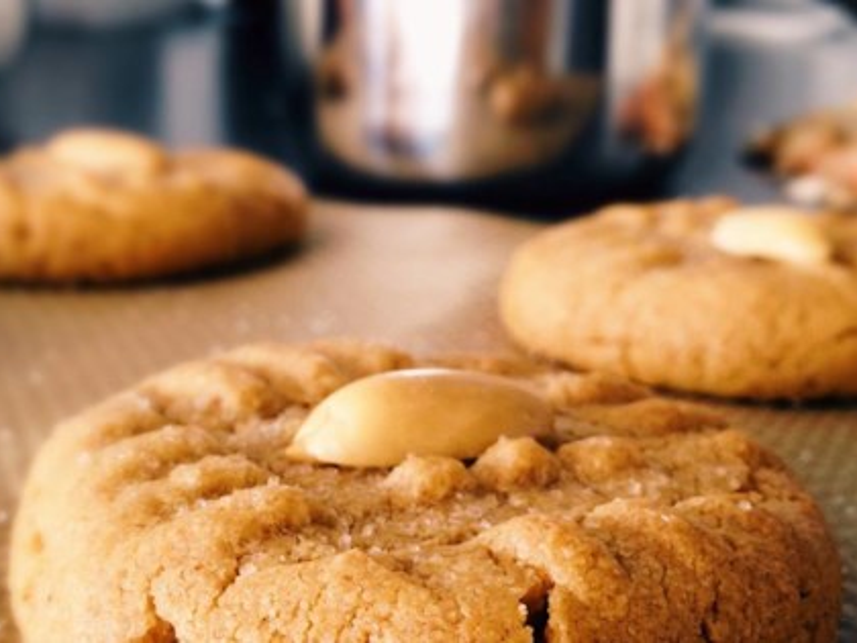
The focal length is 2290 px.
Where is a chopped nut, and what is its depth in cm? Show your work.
Pixel: (772, 235)
Edges: (713, 229), (829, 243)
Span in the image = √((829 − 713)² + (243 − 229)²) = 117 px
True span ≈ 1.6 cm
Distance = focal length × true span / span in the image = 2290 × 1.6 / 117 = 31.3 cm
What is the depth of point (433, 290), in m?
0.339
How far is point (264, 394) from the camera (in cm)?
23.9
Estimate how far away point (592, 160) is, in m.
0.377
